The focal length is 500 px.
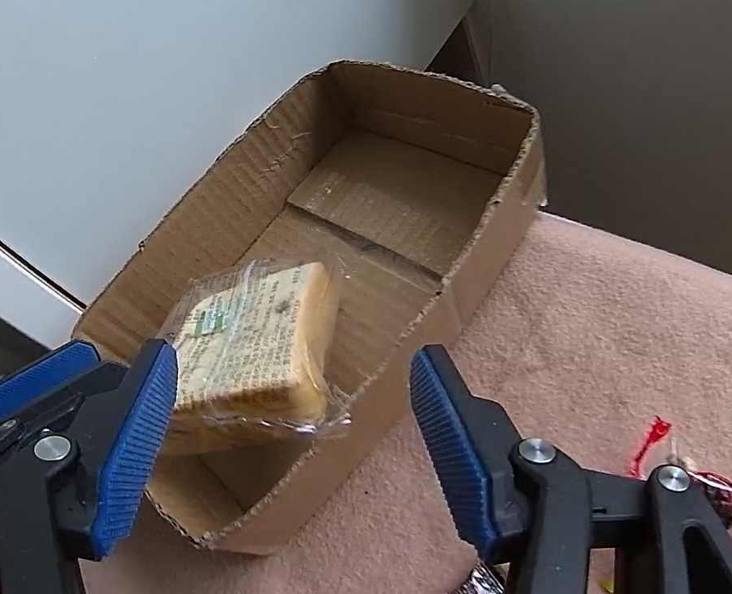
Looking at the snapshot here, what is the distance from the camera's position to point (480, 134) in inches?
10.90

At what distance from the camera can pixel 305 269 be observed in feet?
0.81

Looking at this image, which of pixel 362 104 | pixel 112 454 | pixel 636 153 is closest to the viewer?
pixel 112 454

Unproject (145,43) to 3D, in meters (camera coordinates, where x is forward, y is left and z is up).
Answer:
(0.292, 0.152, 0.177)

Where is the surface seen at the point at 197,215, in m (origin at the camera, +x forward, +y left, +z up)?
(0.299, 0.106, 0.051)

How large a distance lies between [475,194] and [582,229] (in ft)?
0.23

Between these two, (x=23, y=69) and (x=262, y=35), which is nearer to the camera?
(x=23, y=69)

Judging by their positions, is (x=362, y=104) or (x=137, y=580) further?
(x=362, y=104)

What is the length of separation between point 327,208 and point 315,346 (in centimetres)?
13.1

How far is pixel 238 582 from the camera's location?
223 millimetres

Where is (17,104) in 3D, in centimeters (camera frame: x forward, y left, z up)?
(23.8, 21.5, 11.5)

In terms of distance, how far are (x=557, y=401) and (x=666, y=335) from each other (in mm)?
64

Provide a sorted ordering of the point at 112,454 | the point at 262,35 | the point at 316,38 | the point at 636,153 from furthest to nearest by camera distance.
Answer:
the point at 636,153 → the point at 316,38 → the point at 262,35 → the point at 112,454

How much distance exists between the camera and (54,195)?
28.4 centimetres

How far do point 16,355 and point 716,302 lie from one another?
0.57 metres

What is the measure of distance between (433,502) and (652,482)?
15.7 cm

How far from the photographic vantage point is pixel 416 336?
0.21 metres

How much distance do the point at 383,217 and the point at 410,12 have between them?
35.2 centimetres

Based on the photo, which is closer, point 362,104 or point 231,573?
point 231,573

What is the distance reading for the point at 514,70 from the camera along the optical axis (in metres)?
0.70

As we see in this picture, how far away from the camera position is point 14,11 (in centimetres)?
20.9

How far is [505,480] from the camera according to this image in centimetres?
7.9

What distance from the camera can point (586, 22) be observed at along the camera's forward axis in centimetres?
54.2
